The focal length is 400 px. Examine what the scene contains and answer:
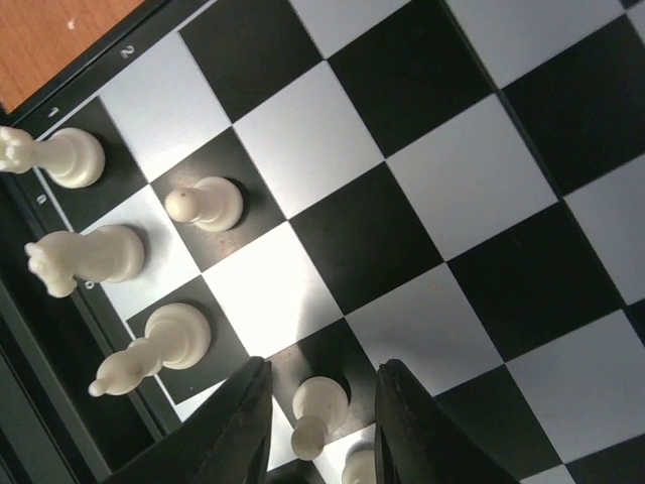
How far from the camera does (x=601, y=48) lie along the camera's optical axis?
0.306ft

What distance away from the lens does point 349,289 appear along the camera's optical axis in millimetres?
110

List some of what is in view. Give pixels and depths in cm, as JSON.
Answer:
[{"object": "white pawn", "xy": [320, 405], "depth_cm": 10.8}]

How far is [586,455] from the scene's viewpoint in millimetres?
104

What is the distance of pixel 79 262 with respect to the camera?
10.1 centimetres

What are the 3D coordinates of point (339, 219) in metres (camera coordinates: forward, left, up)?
(0.109, -0.004, 0.006)

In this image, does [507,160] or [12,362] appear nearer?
[507,160]

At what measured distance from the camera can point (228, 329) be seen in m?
0.119

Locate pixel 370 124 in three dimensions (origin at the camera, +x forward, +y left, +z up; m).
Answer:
(0.105, -0.013, 0.031)

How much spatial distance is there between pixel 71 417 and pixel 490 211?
17.4cm

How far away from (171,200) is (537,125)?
91mm

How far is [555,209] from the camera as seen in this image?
0.099 meters

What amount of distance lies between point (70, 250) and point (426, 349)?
3.80 inches

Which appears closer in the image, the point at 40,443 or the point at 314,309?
the point at 314,309

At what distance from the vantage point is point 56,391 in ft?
0.515

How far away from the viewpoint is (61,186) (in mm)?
124

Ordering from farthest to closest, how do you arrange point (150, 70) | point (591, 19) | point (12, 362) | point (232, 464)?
1. point (12, 362)
2. point (150, 70)
3. point (591, 19)
4. point (232, 464)

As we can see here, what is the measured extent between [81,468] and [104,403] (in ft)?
0.088
